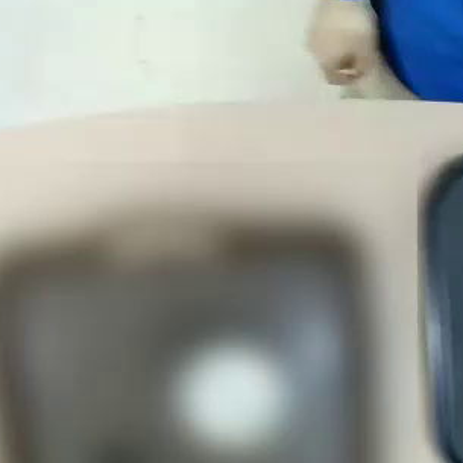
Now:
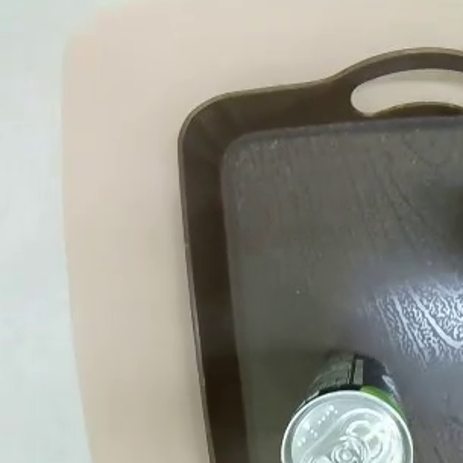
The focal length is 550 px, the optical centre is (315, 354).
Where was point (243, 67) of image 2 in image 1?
[29, 216]
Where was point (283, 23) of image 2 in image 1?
[61, 174]
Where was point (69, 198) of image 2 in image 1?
out of view
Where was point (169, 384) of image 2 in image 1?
out of view
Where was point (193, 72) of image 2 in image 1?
out of view
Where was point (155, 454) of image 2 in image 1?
out of view
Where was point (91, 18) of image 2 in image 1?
out of view
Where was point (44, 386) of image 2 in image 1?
out of view
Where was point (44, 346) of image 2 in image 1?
out of view
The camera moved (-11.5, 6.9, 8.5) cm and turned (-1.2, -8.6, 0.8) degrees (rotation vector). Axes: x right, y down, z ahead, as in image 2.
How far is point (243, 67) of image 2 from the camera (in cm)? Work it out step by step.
Same point in image 1: (29, 216)
Lens distortion: too large to triangulate
Depth by eye ≈ 30.9 cm
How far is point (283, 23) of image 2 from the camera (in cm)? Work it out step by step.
Same point in image 1: (61, 174)
Lens distortion: too large to triangulate
Depth by eye ≈ 30.5 cm
